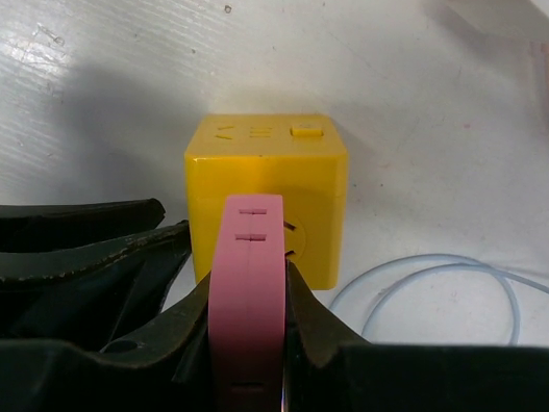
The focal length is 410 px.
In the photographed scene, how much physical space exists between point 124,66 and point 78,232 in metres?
0.077

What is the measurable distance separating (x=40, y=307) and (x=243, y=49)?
0.129 meters

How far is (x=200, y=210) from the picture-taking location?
0.150m

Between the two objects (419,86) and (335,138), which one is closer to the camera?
(335,138)

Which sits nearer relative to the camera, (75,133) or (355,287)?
(75,133)

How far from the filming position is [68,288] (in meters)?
0.128

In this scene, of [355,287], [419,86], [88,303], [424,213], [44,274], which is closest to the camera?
[44,274]

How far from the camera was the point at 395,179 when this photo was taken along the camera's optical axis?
210 mm

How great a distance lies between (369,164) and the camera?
0.676 ft

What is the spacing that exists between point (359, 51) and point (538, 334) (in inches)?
8.44

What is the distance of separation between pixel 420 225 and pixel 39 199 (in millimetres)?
203

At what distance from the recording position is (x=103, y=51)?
0.592ft

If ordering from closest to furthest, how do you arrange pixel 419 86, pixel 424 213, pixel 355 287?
pixel 419 86 < pixel 424 213 < pixel 355 287

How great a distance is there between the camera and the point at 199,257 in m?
0.160

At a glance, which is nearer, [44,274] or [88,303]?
[44,274]

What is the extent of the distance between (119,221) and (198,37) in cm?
8.7

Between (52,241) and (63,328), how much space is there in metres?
0.038

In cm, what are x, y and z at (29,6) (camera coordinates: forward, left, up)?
(17.2, 10.3, 8.4)

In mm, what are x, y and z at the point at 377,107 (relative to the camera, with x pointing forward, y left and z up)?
(194, -48, 46)

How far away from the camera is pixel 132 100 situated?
0.623 ft

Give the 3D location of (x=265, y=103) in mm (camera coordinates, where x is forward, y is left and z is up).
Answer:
(192, 4, 48)

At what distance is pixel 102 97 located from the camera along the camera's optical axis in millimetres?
189

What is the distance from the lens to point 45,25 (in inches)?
6.90
